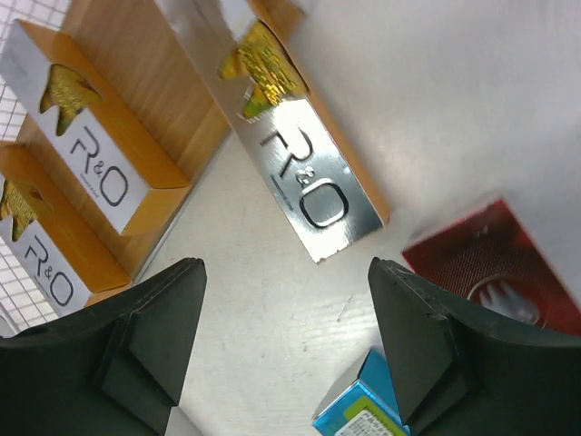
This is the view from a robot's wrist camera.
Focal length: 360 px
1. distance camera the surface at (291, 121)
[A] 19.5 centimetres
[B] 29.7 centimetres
A
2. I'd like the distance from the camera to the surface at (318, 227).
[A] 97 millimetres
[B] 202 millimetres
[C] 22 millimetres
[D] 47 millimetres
B
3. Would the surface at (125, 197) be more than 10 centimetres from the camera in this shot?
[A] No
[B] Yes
B
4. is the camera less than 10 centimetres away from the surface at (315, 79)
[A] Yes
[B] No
B
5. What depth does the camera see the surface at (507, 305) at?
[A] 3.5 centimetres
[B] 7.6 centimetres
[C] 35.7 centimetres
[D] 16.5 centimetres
D
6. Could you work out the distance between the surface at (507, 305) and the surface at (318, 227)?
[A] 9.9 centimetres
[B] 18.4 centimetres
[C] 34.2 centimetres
A
